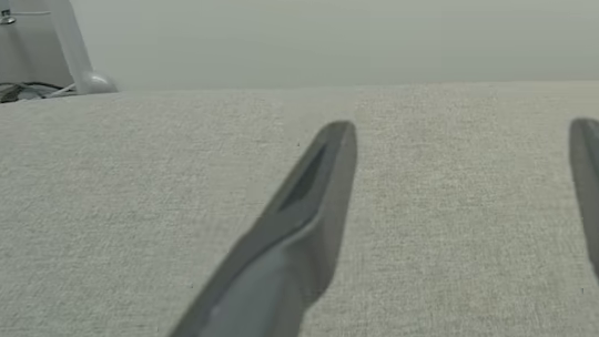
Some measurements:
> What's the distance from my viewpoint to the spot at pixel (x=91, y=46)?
I'd say 72.5 cm.
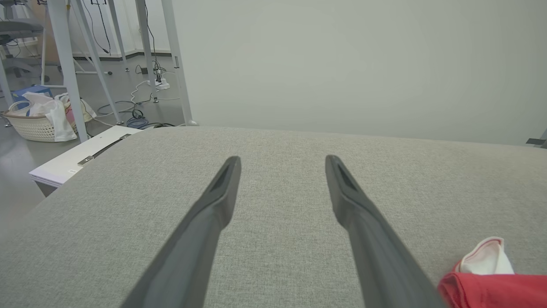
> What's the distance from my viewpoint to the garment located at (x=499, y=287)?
I'd say 14.6 cm.
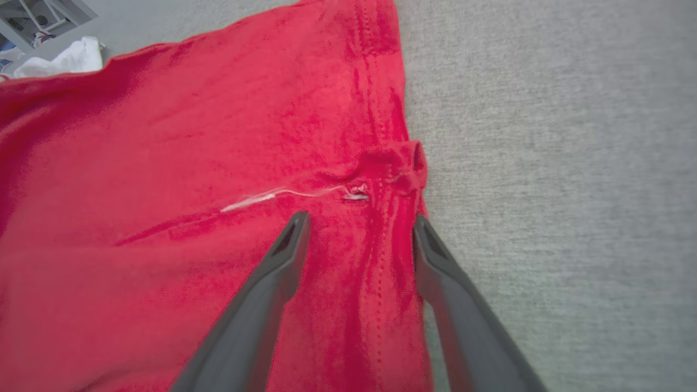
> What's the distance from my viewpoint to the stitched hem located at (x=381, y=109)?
I'd say 12.0 cm.
